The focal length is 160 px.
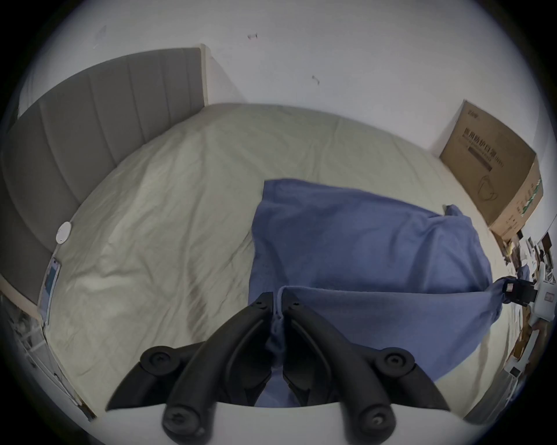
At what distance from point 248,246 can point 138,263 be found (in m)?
0.159

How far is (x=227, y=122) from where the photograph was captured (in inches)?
19.06

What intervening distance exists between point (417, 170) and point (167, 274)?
71.3 centimetres

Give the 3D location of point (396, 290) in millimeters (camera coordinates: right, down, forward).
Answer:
(158, 90, 173)

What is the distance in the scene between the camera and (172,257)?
180mm

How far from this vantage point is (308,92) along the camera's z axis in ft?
2.162

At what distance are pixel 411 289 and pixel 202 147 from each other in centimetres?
50.6

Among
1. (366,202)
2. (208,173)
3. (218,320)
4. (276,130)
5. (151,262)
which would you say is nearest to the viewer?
(218,320)

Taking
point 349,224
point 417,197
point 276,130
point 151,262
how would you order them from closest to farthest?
point 151,262 < point 349,224 < point 417,197 < point 276,130

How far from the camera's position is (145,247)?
182 mm

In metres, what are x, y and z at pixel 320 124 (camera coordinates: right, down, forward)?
(0.156, -0.376, 0.541)

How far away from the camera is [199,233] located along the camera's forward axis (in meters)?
0.206

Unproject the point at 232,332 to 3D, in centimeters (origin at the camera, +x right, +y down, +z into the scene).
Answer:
(-2.1, 5.0, 6.3)

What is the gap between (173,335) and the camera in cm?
12.3

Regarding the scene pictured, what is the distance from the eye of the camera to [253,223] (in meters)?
0.218

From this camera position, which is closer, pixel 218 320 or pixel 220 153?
pixel 218 320

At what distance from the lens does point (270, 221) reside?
217 millimetres

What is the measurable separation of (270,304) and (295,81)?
0.929 metres

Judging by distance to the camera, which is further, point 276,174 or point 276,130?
point 276,130

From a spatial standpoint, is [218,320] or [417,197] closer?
[218,320]

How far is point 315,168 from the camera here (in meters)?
0.324

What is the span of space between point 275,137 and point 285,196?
0.834 feet

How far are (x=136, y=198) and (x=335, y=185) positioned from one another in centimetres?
38.2
